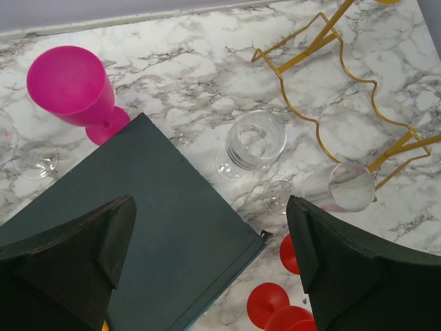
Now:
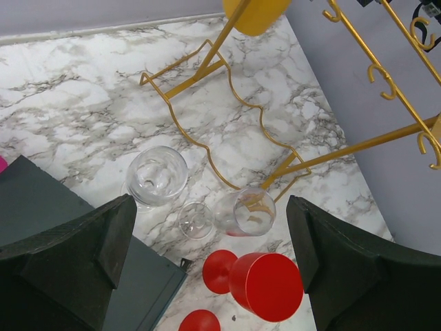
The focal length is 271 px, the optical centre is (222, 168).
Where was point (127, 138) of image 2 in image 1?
[227, 110]
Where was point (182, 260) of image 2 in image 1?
[263, 232]
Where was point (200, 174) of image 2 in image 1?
[291, 153]
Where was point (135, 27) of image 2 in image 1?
[247, 6]
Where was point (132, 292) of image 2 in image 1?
[215, 248]
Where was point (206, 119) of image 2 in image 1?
[305, 99]
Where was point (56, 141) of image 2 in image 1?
[168, 105]
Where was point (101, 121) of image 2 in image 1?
[207, 91]
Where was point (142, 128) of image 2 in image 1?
[242, 102]
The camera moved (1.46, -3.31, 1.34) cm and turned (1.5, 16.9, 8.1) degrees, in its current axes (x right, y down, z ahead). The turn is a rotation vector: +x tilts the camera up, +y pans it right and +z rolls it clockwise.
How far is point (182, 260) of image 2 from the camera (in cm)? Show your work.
In image 1: (263, 232)
Lens distortion: small
With the camera's turn undone = (263, 232) rotated by (-1.5, -16.9, -8.1) degrees = (192, 238)
Disparity in y = 238 − 260 = -22 px
Pixels from centre = 238 − 168 = 70 px
Depth = (focal length × move down − pixels from centre × move ahead) ÷ disparity = (271 × (-3.31) − 70 × 1.34) ÷ (-22) = (-897.01 − 93.8) ÷ (-22) = -990.81 ÷ (-22) = 45.0 cm
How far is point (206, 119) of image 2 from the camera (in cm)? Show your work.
In image 1: (305, 99)
Lens distortion: small
With the camera's turn undone = (305, 99) rotated by (-1.5, -16.9, -8.1) degrees = (213, 104)
Disparity in y = 104 − 119 = -15 px
Pixels from centre = 104 − 168 = -64 px
Depth = (focal length × move down − pixels from centre × move ahead) ÷ disparity = (271 × (-3.31) − (-64) × 1.34) ÷ (-15) = (-897.01 − (-85.76)) ÷ (-15) = -811.25 ÷ (-15) = 54.1 cm
